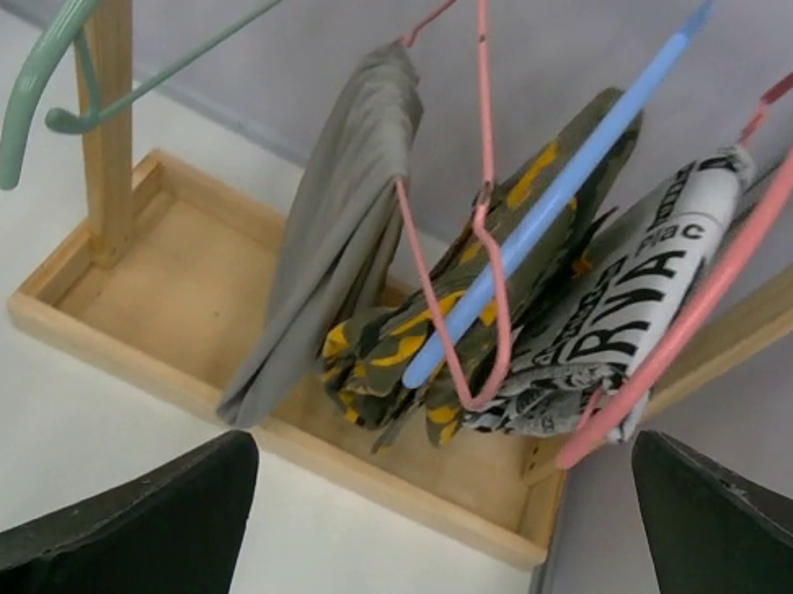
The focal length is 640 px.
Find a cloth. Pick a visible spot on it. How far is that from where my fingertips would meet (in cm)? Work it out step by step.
Where the fingertips would meet: pixel (442, 441), depth ≈ 14.9 cm
Cloth: pixel (345, 219), depth ≈ 42.2 cm
Ahead = object depth - fingertip depth = 42.2 - 14.9 = 27.3 cm
Right of the fingertips ≈ -7.1 cm
Down from the fingertips ≈ -10.9 cm
Straight-line distance = √(ahead² + right² + down²) = √(27.3² + (-7.1)² + (-10.9)²) = 30.2 cm
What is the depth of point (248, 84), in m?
0.79
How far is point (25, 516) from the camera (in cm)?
54.6
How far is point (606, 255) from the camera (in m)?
0.51
